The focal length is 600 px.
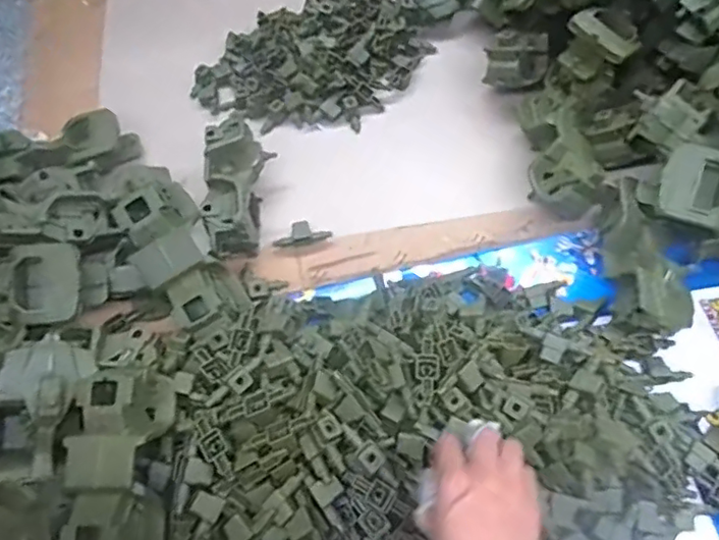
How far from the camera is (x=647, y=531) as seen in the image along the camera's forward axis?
51.5cm

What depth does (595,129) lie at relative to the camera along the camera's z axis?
70.9 cm

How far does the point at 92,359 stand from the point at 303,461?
0.223 meters

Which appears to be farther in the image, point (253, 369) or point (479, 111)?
point (479, 111)

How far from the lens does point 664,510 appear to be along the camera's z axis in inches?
20.56

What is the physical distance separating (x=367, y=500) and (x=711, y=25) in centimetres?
58.9

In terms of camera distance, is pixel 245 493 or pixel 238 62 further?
pixel 238 62

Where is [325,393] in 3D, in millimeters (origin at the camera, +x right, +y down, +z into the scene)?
(-31, 111, 534)

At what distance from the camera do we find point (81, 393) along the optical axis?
1.718ft

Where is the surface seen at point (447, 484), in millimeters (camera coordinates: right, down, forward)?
(60, 145, 404)

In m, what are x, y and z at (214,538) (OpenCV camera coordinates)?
(-0.123, 0.227, 0.505)

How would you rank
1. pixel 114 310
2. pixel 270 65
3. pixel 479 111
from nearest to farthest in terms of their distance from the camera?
pixel 114 310 < pixel 270 65 < pixel 479 111

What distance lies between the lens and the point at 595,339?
0.616 m

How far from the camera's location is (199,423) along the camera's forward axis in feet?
1.724

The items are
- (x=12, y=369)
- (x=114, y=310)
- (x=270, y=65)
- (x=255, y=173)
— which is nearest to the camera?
(x=12, y=369)

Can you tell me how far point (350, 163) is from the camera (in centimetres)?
83.9

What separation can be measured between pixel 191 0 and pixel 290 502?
0.923m

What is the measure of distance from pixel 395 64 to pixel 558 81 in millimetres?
225

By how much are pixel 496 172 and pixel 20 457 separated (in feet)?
2.476

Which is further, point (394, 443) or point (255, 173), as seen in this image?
point (255, 173)

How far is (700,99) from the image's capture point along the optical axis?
63.5cm

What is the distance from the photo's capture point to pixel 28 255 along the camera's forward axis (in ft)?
1.939

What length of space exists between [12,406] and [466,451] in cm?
38.9
